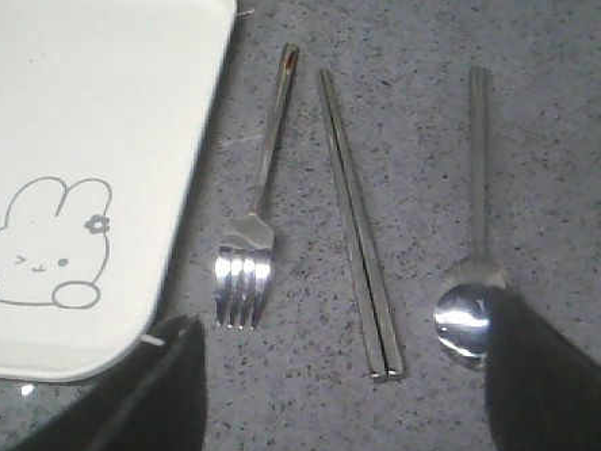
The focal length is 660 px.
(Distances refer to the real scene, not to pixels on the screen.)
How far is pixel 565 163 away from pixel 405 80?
10.0cm

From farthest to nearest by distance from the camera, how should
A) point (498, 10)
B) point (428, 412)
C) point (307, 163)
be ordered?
point (498, 10), point (307, 163), point (428, 412)

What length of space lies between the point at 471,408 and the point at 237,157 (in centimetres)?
16.7

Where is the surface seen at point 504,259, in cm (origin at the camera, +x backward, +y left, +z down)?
(-30.7, -9.5, 1.6)

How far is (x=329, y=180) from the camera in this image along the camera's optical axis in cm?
33.7

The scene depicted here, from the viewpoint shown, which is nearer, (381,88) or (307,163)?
(307,163)

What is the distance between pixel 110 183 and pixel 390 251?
143 mm

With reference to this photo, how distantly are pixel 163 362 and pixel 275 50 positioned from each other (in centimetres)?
32.2

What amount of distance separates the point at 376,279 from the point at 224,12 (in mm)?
202

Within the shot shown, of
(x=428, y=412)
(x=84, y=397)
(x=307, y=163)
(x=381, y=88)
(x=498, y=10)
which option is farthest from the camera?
(x=498, y=10)

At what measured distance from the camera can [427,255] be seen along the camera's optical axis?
0.310 meters

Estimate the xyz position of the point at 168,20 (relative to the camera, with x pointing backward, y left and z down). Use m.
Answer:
(-0.407, 0.081, -0.125)

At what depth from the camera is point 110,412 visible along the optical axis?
0.278ft

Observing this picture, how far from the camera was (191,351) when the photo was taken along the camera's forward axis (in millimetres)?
108

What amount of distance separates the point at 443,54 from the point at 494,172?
0.300 ft

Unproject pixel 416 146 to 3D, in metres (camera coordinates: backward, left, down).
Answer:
(-0.348, -0.061, -0.041)

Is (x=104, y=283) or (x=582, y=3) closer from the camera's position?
(x=104, y=283)

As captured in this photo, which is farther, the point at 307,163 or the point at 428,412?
the point at 307,163

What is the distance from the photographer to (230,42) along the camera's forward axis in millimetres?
399

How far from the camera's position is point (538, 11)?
0.408 meters

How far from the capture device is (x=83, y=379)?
28.4cm

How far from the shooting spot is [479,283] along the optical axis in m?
0.299

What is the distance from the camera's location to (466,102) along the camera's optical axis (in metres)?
0.365
